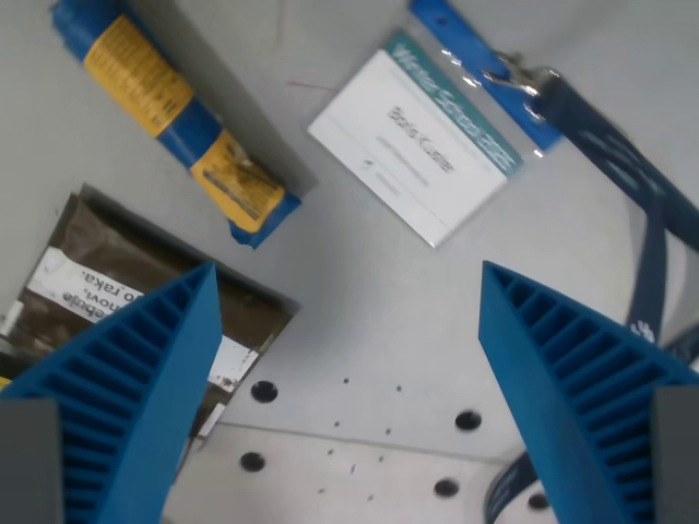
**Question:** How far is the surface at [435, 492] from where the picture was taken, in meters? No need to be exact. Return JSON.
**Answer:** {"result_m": 0.48}

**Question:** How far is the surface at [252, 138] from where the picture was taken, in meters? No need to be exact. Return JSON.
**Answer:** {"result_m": 0.37}

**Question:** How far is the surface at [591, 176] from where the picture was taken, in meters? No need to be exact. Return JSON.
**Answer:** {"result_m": 0.38}

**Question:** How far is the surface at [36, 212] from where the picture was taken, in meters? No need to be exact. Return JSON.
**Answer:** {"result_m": 0.38}

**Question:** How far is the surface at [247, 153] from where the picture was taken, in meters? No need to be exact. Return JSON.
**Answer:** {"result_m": 0.37}

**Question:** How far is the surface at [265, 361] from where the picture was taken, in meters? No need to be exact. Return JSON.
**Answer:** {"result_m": 0.43}

